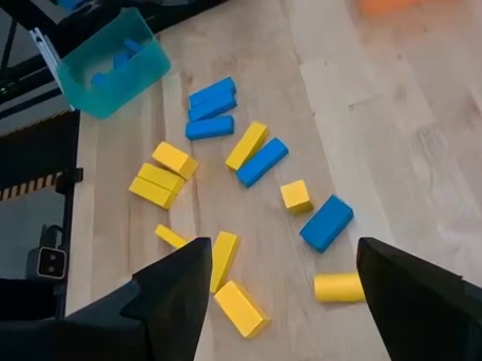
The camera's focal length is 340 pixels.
Right or left: which way would the blue block @ column 322, row 229 need to move to be horizontally centred in the frame?
[A] right
[B] left
Answer: [B]
Hey, the gripper's getting a bit close to the short yellow block @ column 172, row 157 — which way should it scoot sideways to back off?
[A] left
[B] right
Answer: [B]
Moving 30 centimetres along the pointing direction, do the gripper's fingertips overshoot the short yellow block @ column 172, row 157?
[A] No
[B] Yes
Answer: [A]
The short yellow block @ column 172, row 157 remains still. In the picture, must the blue block @ column 322, row 229 travel down or up to get to it?
[A] up
[B] down
Answer: [A]
